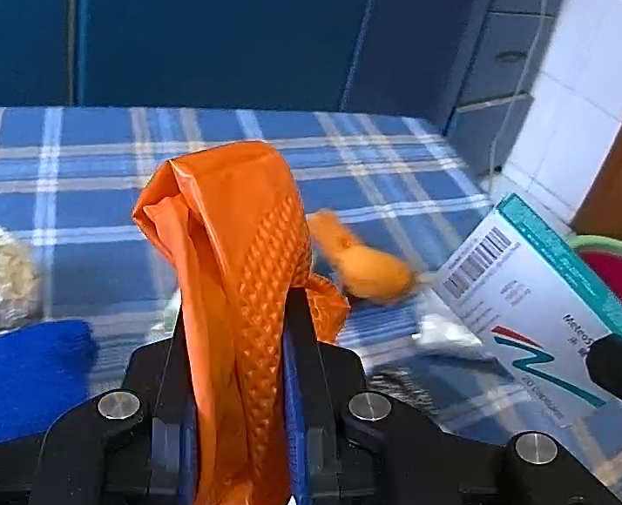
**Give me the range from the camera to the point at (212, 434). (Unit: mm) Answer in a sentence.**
The range from the camera to the point at (212, 434) is 87 millimetres.

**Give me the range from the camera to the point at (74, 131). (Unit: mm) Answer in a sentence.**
The range from the camera to the point at (74, 131) is 354 millimetres.

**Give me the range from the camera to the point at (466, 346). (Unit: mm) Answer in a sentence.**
The range from the camera to the point at (466, 346) is 271 millimetres.

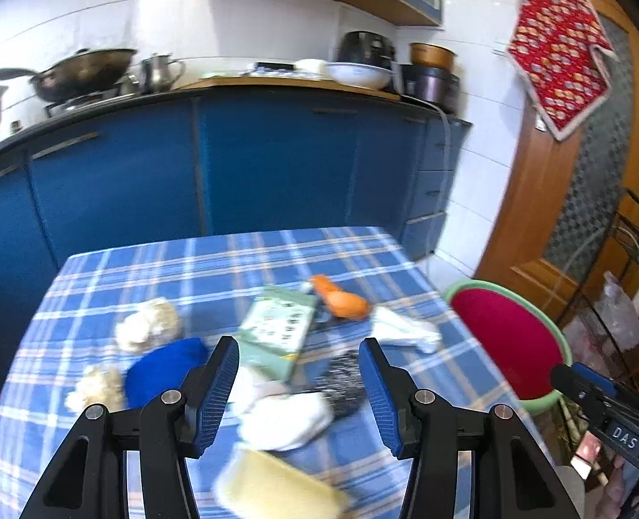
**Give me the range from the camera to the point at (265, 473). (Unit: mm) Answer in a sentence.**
The range from the camera to the point at (265, 473) is 140 millimetres.

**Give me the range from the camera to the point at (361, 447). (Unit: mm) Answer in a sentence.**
The range from the camera to the point at (361, 447) is 176 millimetres.

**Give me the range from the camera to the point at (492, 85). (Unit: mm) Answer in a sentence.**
The range from the camera to the point at (492, 85) is 924 millimetres.

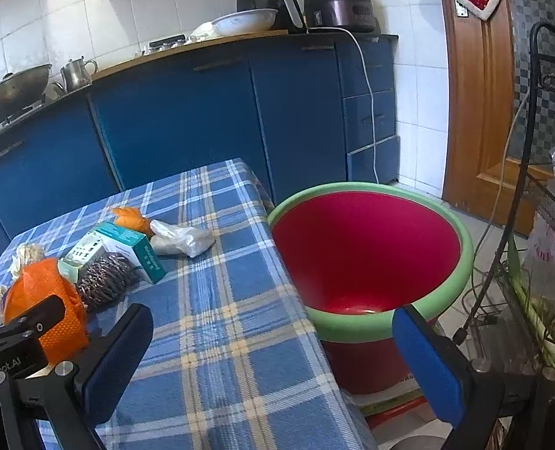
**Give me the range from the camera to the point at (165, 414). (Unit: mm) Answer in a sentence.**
The range from the camera to the point at (165, 414) is 143 millimetres.

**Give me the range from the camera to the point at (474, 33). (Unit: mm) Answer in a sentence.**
The range from the camera to the point at (474, 33) is 668 millimetres.

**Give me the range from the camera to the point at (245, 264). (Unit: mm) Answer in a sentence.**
The range from the camera to the point at (245, 264) is 257 millimetres.

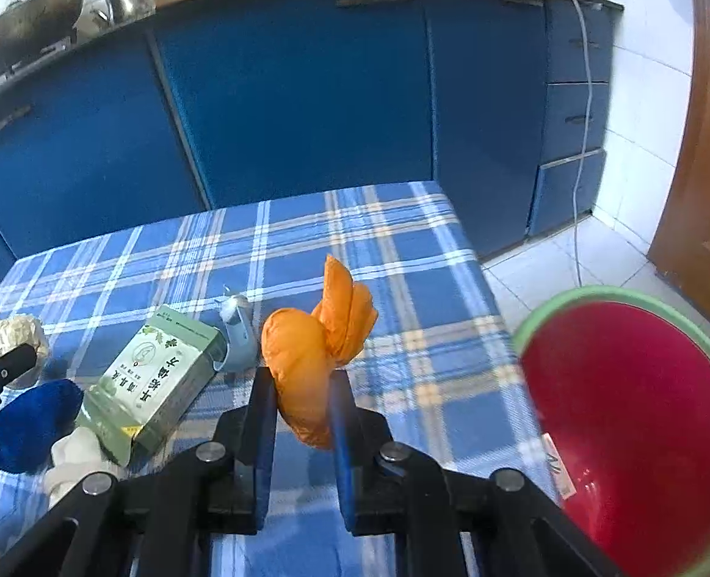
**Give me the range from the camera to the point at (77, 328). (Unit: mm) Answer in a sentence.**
The range from the camera to the point at (77, 328) is 262 millimetres.

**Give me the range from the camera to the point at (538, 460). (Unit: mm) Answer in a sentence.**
The range from the camera to the point at (538, 460) is 159 millimetres.

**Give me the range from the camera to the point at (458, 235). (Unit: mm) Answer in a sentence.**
The range from the camera to the point at (458, 235) is 293 millimetres.

